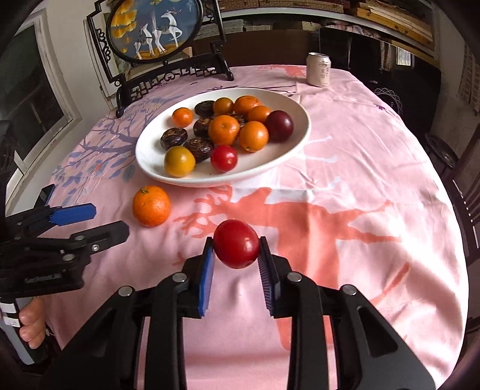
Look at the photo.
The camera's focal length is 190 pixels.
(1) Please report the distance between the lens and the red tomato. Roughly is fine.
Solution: 0.10 m
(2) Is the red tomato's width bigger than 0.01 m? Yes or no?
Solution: yes
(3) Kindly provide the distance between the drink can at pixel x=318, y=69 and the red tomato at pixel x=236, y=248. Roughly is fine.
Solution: 0.47 m
